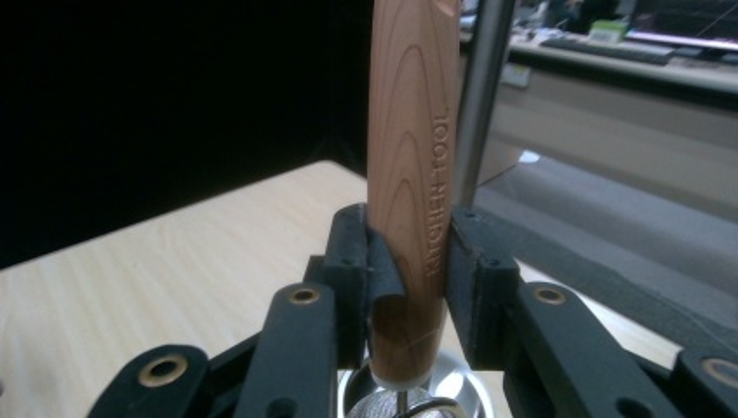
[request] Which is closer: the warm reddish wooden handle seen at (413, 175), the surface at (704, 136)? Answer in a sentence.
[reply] Between the surface at (704, 136) and the warm reddish wooden handle seen at (413, 175), the nearer to the camera turns out to be the warm reddish wooden handle seen at (413, 175).
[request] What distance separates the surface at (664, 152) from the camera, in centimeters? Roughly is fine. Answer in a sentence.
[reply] From where the picture was taken, the surface at (664, 152) is about 131cm away.
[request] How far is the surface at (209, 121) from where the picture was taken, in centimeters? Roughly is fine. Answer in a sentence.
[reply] From where the picture was taken, the surface at (209, 121) is about 114cm away.
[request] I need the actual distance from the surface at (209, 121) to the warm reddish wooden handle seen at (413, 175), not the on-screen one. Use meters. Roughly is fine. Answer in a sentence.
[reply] The surface at (209, 121) and the warm reddish wooden handle seen at (413, 175) sit about 1.19m from each other.
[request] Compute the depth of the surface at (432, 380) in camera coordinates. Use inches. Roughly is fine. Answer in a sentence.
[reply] The distance between the lens and the surface at (432, 380) is 14in.
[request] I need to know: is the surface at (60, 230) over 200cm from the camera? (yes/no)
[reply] No.
